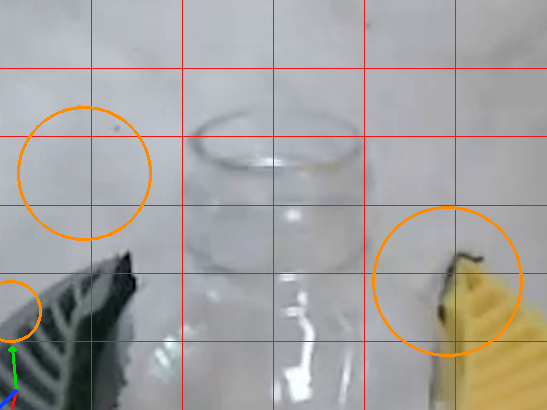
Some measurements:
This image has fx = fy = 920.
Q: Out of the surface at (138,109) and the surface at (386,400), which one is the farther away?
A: I'd go with the surface at (138,109).
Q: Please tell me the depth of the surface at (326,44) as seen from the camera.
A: Its depth is about 15.5cm.
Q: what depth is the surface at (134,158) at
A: That's 16.1cm.
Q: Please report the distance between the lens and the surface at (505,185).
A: 15.2cm, roughly.
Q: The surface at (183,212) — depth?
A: 15.9cm.
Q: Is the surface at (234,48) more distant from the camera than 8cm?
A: yep
